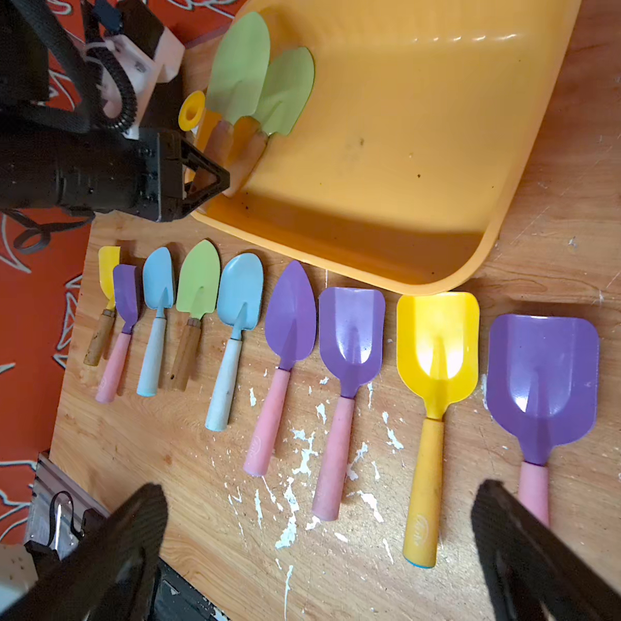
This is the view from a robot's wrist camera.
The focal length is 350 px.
Suppose the frame gets spun around a half turn. Would the purple shovel at pixel (543, 350) then be to the left or right of the yellow shovel at pixel (436, 320)? left
If the robot finishes with the yellow shovel at pixel (436, 320) and moves on to the purple shovel at pixel (543, 350), is its sideways motion in the image to the left or right? right
